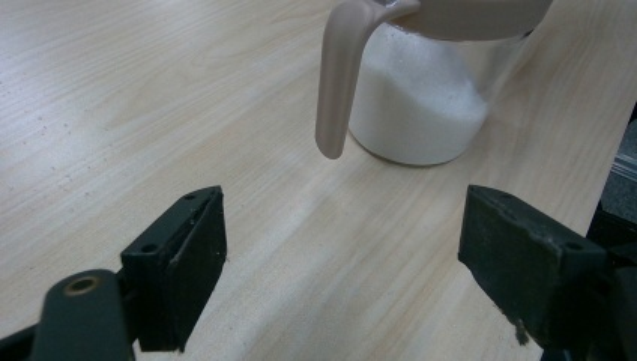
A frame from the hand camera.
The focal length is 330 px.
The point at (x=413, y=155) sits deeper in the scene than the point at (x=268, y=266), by 3.0 cm.
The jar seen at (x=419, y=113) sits 15.7 cm from the camera.
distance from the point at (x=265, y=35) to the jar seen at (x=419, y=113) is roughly 16.6 cm
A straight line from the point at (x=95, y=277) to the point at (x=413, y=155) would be 15.1 cm long.
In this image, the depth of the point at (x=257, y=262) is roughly 14.7 cm.
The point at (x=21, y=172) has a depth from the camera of 17.2 cm.
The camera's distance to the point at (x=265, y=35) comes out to 26.4 cm.
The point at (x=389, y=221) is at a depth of 16.2 cm.
